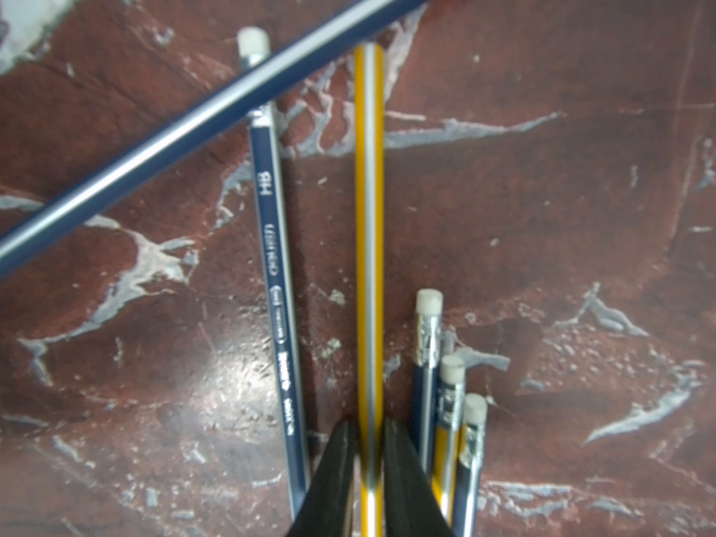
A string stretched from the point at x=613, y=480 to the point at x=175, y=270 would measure 15.3 cm.
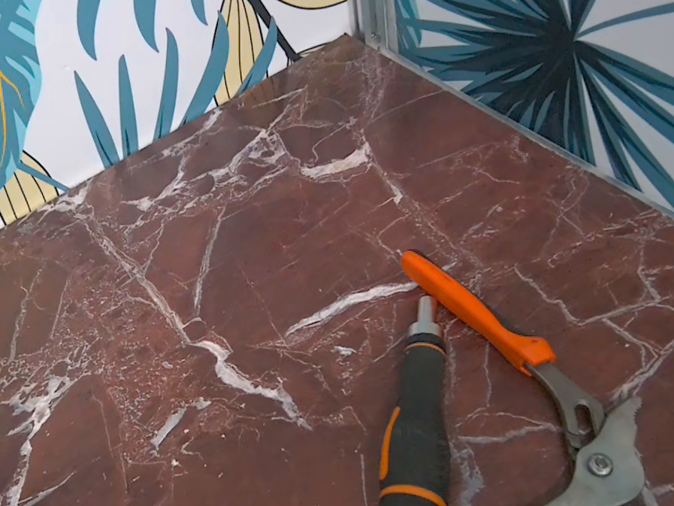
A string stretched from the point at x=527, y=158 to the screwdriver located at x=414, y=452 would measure 26.9 cm.
